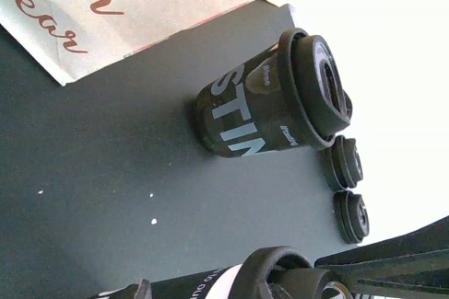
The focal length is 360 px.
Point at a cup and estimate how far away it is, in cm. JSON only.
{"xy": [281, 100], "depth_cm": 24.0}
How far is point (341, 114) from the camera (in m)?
0.243
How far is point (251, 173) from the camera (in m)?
0.363
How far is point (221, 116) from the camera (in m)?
0.272
